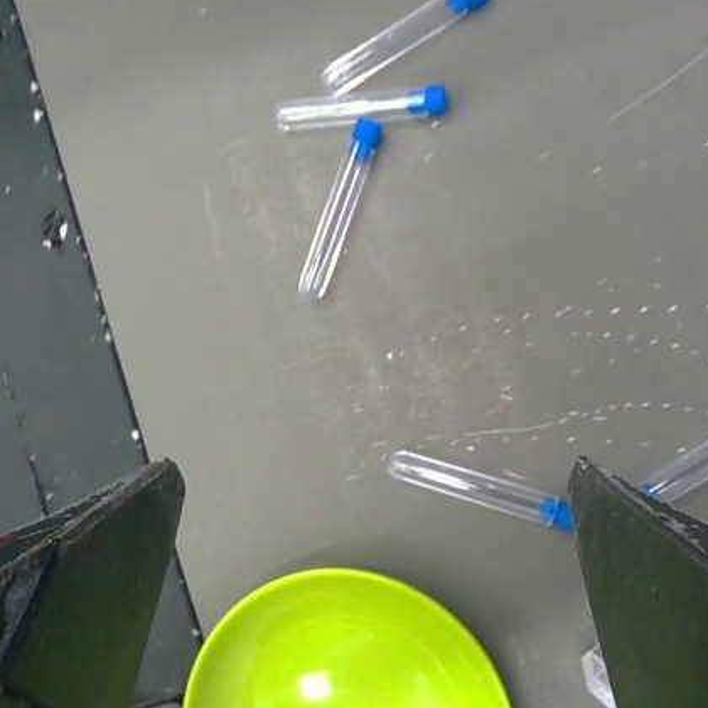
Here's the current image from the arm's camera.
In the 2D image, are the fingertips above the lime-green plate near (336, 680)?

Yes.

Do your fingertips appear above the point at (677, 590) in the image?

Yes.

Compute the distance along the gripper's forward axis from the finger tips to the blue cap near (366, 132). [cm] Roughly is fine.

Approximately 21 cm.

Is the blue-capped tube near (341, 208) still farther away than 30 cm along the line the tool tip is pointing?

No

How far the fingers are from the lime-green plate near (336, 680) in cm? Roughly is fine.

About 19 cm straight-line.

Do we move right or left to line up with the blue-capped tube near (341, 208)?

It's left for the blue-capped tube near (341, 208).

